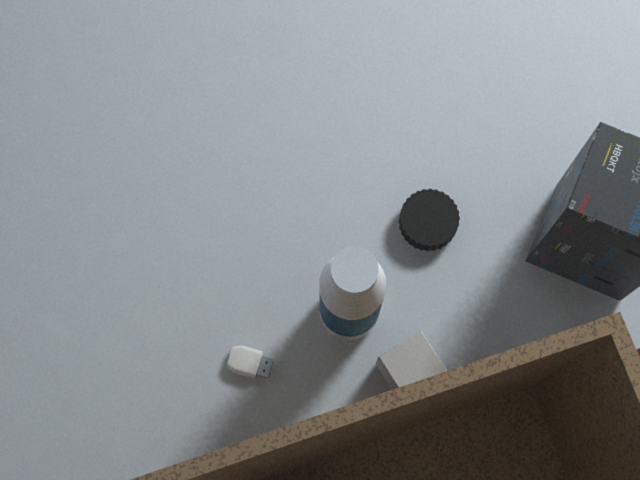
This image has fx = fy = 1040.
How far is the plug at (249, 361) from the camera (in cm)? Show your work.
Actual size ≈ 3.1 cm
Edge pixels: (230, 356), (270, 368)
Size in pixels = √((270 − 230)² + (368 − 356)²) = 42 px
Distance from the camera = focal length × actual size ÷ size in pixels = 1040 × 3.1 ÷ 42 = 76.8 cm
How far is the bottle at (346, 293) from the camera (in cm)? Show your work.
Actual size ≈ 4.3 cm
Edge pixels: (319, 293), (384, 293)
Size in pixels = 384 − 319 = 65 px
Distance from the camera = focal length × actual size ÷ size in pixels = 1040 × 4.3 ÷ 65 = 68.8 cm
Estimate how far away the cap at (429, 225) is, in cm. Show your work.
Actual size ≈ 4.7 cm
Edge pixels: (429, 189), (429, 250)
Size in pixels = 250 − 189 = 61 px
Distance from the camera = focal length × actual size ÷ size in pixels = 1040 × 4.7 ÷ 61 = 80.1 cm
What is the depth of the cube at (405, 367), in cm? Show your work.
Actual size ≈ 3.9 cm
Edge pixels: (386, 379), (433, 350)
Size in pixels = √((433 − 386)² + (379 − 350)²) = 55 px
Distance from the camera = focal length × actual size ÷ size in pixels = 1040 × 3.9 ÷ 55 = 73.7 cm
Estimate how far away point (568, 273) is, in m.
0.773
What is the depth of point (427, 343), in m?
0.737
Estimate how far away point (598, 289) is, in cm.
77.8
